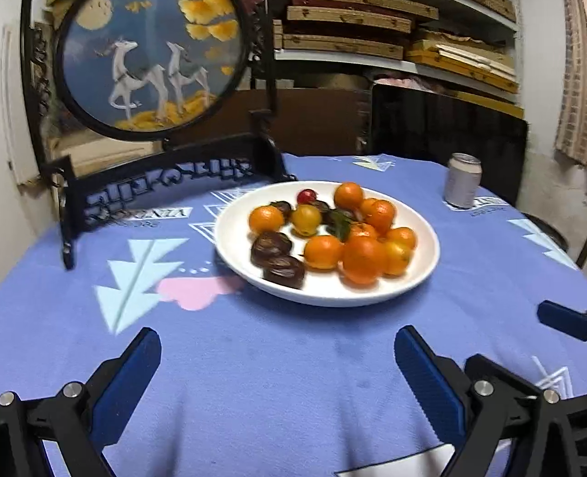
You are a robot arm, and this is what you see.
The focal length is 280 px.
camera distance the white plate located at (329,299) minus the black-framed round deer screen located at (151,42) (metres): -0.080
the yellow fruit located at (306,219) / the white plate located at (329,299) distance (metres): 0.135
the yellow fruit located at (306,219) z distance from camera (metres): 0.327
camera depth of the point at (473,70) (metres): 0.961
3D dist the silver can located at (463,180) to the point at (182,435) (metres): 0.522
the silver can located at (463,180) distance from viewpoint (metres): 0.423
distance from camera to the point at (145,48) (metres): 0.292
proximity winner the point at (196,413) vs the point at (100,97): point at (196,413)
